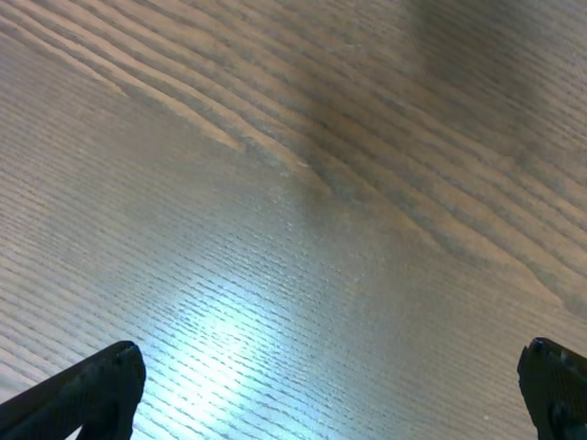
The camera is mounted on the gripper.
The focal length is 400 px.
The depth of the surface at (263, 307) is 24.4 centimeters.
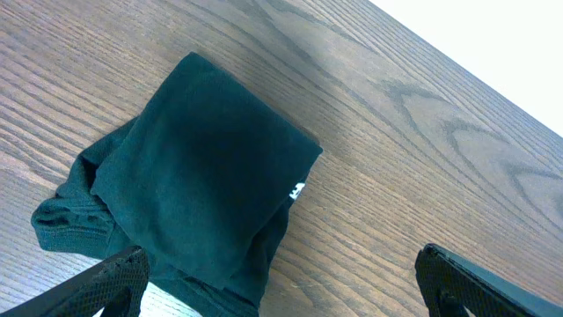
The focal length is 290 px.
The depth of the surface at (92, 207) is 20.7 centimeters.
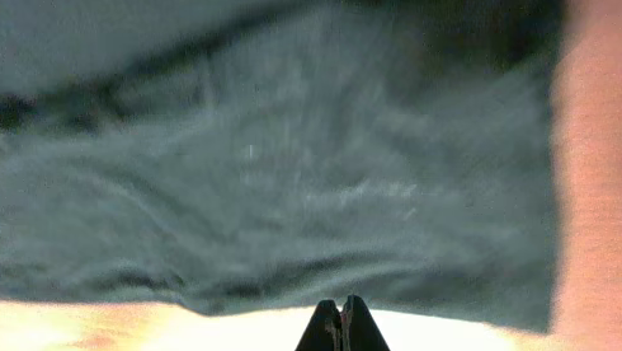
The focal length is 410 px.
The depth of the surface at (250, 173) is 15.9 centimeters.
